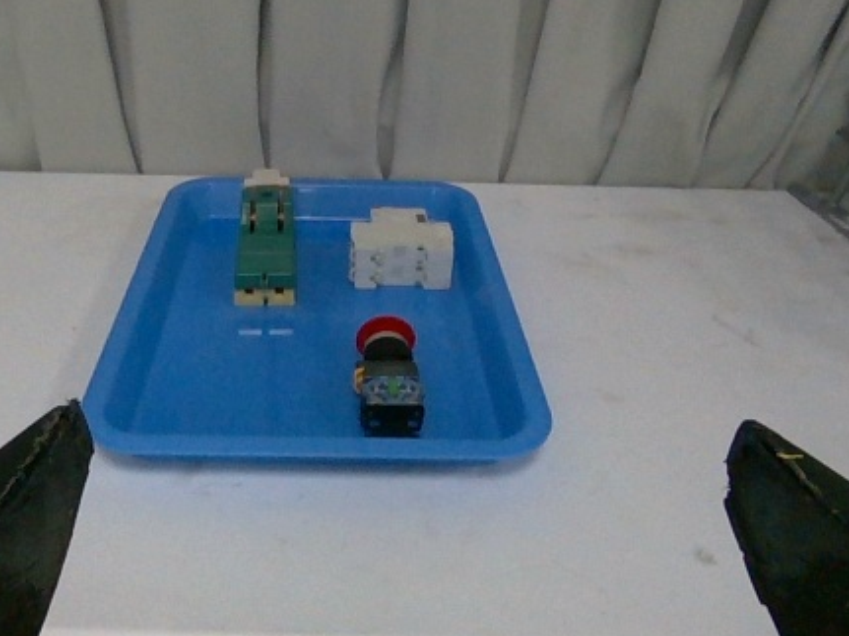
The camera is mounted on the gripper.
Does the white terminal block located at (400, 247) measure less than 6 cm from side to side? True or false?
false
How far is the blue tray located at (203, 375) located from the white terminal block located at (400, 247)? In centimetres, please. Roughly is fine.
17 cm
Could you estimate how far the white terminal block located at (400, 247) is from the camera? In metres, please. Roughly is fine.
0.58 m
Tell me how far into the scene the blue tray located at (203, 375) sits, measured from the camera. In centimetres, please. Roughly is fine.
51 cm
